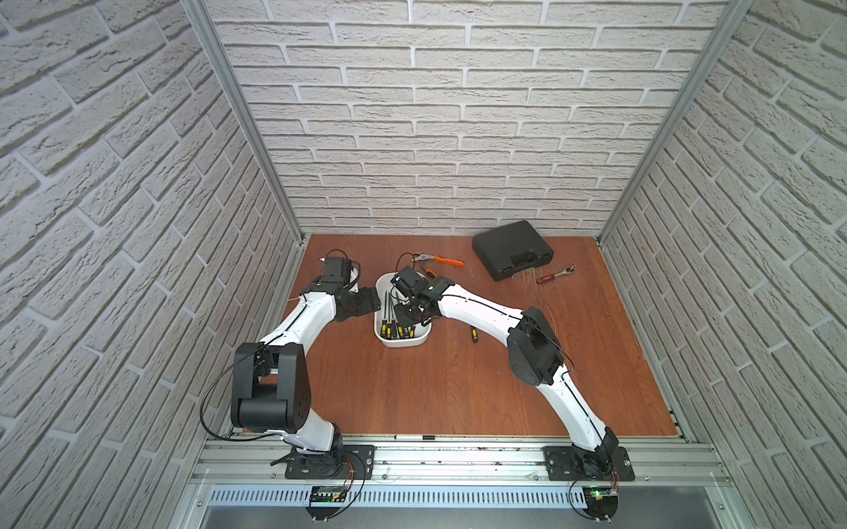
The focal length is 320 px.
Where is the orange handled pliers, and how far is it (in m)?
(422, 256), 1.161 m
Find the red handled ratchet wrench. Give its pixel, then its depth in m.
(571, 268), 1.113 m
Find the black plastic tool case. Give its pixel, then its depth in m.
(505, 251), 1.132 m
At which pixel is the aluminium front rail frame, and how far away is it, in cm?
(487, 486), 74.2 cm
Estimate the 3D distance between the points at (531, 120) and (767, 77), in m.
0.483
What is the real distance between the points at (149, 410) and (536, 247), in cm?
110.3
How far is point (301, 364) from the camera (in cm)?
46.9
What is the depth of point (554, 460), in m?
0.755
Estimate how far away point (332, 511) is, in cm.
69.1
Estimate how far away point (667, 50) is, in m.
0.786
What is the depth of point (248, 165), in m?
0.941
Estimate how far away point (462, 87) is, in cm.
85.4
